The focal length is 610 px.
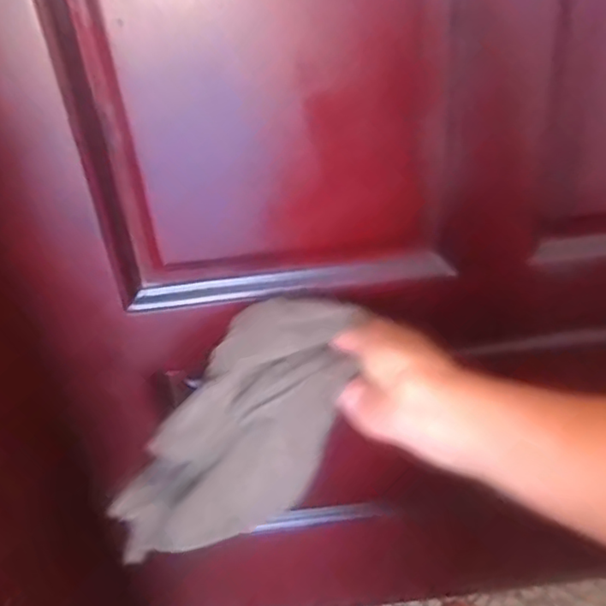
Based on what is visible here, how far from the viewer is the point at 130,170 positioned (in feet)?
1.47

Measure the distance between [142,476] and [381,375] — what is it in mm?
220

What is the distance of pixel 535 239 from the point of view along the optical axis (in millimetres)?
510

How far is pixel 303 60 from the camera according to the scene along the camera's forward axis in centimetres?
42.5

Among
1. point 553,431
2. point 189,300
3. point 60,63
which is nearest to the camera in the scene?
point 553,431

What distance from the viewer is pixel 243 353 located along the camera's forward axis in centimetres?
46.2

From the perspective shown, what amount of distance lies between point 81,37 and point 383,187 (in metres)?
0.23

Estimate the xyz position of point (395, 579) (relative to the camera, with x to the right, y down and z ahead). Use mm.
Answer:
(117, 349, 776)

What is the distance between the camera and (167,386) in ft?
1.82

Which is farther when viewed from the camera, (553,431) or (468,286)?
(468,286)

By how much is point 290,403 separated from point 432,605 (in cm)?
45.0

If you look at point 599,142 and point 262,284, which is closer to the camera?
point 262,284

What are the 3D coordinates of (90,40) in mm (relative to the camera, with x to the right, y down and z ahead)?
(-140, -173, 403)

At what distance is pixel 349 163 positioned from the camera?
0.46m

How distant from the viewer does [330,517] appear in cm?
68.0

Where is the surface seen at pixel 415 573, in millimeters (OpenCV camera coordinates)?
(142, 340, 773)

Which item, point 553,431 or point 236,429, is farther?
point 236,429

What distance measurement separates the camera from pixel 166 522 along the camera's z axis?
47.3 centimetres

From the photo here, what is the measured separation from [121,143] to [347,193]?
171 mm

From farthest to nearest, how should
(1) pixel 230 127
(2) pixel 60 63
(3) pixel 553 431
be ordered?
1. (1) pixel 230 127
2. (2) pixel 60 63
3. (3) pixel 553 431

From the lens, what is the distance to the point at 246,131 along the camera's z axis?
0.45 meters

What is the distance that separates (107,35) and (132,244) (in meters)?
0.15

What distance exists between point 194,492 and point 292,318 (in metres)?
0.15
